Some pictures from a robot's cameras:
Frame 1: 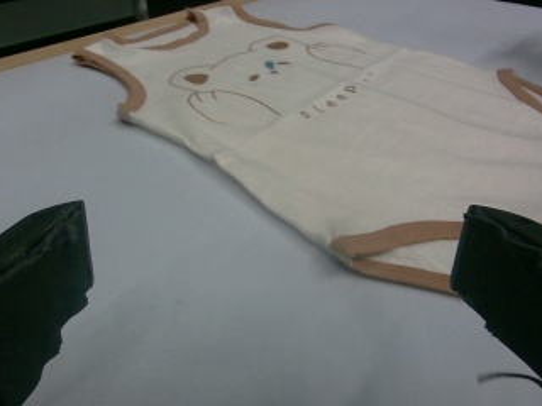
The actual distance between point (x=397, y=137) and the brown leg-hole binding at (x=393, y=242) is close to 10 cm.
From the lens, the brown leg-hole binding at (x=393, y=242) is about 19 cm away.
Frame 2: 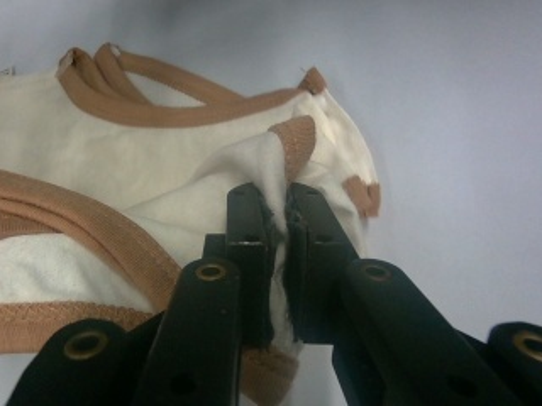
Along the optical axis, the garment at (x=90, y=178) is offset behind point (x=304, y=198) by 8 cm.
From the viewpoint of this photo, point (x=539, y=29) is 16 cm away.
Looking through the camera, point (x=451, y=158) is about 15 cm away.
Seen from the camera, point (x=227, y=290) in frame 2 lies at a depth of 7 cm.
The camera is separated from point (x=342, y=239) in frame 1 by 17 cm.
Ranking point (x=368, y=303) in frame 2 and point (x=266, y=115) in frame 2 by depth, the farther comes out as point (x=266, y=115) in frame 2.
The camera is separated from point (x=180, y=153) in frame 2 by 17 cm.
